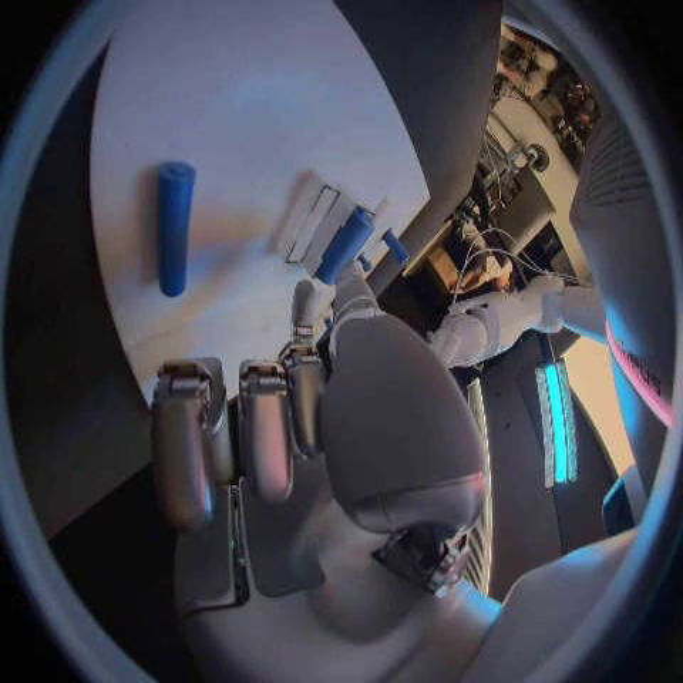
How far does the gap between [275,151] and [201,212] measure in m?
0.044

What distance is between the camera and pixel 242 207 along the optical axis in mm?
87

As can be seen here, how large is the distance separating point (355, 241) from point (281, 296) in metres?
0.089

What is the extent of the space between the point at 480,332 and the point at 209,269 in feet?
1.381

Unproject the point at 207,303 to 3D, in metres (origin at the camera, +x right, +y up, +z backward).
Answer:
(-0.092, 0.021, -0.117)

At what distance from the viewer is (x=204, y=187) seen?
6.4cm

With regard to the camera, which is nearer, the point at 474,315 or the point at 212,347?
the point at 212,347

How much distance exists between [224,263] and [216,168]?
0.171 ft

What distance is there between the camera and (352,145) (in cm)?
10.3

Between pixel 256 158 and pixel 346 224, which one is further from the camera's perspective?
pixel 346 224

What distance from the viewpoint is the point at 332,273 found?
0.541ft

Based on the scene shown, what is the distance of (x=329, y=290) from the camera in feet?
0.894

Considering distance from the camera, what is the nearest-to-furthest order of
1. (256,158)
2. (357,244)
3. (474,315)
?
(256,158), (357,244), (474,315)

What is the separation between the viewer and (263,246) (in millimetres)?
122

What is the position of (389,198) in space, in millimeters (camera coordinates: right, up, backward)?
(59, 129, -189)

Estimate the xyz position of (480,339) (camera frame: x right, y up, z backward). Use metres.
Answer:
(0.283, 0.003, -0.315)

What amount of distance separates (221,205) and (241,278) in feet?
0.181

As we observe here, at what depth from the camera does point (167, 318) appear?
0.094 m

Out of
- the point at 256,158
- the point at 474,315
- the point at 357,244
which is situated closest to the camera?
the point at 256,158

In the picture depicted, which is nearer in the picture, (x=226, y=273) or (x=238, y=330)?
(x=226, y=273)

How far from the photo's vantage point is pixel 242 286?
0.135 meters

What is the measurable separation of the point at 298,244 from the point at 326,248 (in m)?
0.032

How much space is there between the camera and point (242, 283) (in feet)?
0.438
